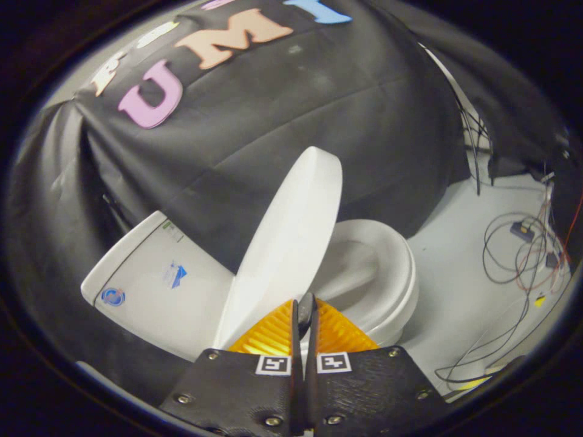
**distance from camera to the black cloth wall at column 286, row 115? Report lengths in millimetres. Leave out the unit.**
587

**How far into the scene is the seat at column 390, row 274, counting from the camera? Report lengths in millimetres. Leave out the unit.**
290

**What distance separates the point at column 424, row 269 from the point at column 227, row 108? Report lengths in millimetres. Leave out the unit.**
982

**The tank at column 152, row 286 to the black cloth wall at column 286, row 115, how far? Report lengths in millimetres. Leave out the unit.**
679

